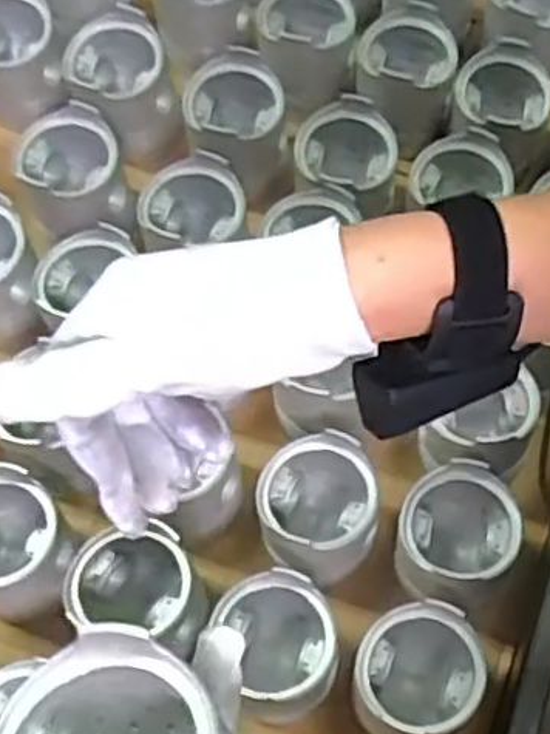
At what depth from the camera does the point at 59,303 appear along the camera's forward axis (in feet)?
2.479

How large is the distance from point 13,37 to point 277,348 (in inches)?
26.10

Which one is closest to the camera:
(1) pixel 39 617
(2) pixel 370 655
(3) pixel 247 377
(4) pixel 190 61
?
(3) pixel 247 377

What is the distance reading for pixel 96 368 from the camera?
1.124 ft

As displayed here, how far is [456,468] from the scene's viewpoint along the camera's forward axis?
0.638 meters

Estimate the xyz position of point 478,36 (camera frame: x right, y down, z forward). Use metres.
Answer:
(0.201, -0.318, 0.961)

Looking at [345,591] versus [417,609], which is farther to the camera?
[345,591]

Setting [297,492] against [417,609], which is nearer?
[417,609]

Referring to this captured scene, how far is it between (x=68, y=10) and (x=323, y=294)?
676 millimetres

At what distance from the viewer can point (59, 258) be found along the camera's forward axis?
0.759m

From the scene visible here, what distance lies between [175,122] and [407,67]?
0.208 m

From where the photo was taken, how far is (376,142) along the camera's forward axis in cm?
82.0

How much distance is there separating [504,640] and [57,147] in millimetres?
535

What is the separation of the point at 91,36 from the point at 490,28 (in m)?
0.362

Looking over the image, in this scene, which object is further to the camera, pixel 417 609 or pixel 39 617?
pixel 39 617

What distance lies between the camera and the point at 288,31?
878 millimetres

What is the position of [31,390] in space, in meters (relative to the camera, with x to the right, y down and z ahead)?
(-0.085, 0.010, 0.342)

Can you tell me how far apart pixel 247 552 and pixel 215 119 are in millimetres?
368

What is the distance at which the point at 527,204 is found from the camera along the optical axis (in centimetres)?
35.9

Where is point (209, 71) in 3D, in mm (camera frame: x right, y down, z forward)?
(-52, -241, 839)

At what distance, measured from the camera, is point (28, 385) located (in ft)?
1.121

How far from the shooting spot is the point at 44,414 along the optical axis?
0.342 m

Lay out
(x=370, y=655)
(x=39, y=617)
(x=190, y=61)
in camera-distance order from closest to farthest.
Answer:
(x=370, y=655), (x=39, y=617), (x=190, y=61)
